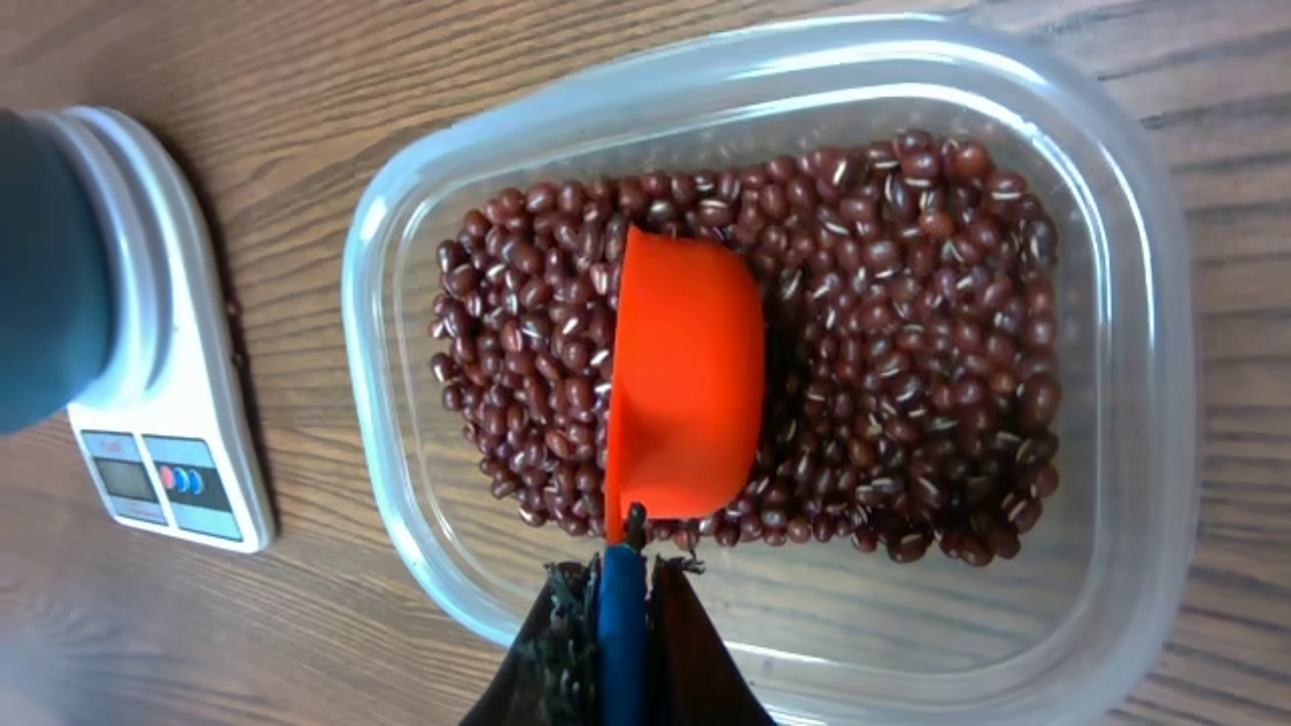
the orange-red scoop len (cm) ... 5.4
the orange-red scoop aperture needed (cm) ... 2.9
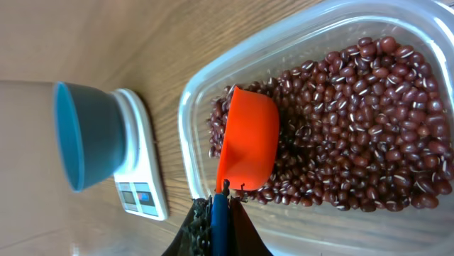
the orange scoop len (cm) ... 5.3
